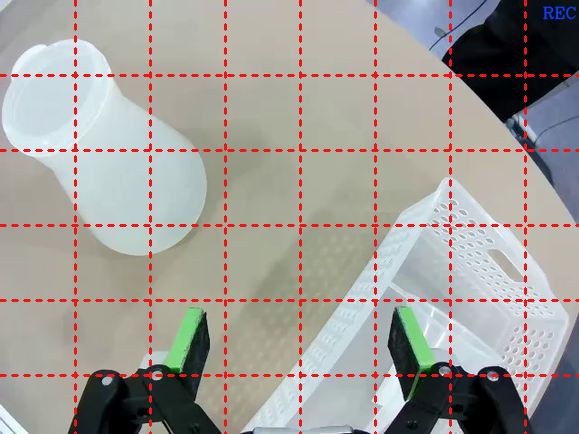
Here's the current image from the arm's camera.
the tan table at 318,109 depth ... 29 cm
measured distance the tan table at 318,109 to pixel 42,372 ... 35 cm
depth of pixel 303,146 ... 28 cm
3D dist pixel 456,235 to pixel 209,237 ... 21 cm
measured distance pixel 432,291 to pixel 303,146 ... 18 cm
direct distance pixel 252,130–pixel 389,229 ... 15 cm
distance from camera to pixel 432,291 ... 29 cm
